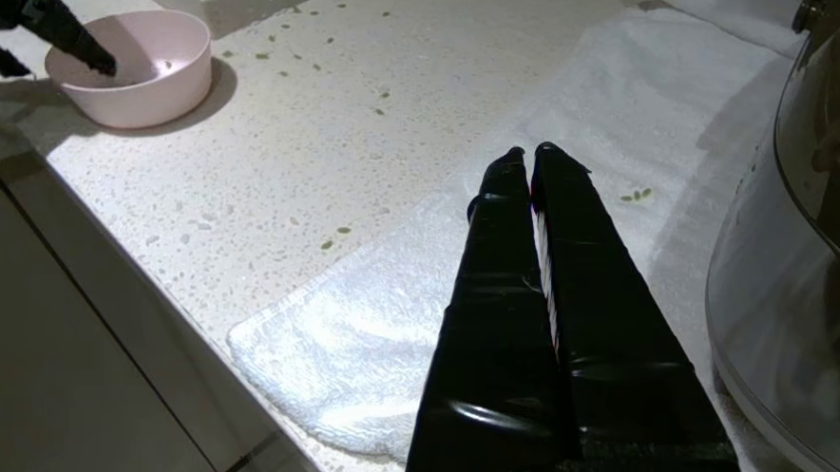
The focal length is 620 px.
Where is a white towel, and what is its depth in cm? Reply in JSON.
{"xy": [657, 103], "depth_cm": 51.2}
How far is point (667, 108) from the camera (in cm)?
50.8
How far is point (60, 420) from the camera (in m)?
0.70
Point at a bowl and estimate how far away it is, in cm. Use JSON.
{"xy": [158, 41], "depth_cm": 54.2}
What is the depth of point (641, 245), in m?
0.40
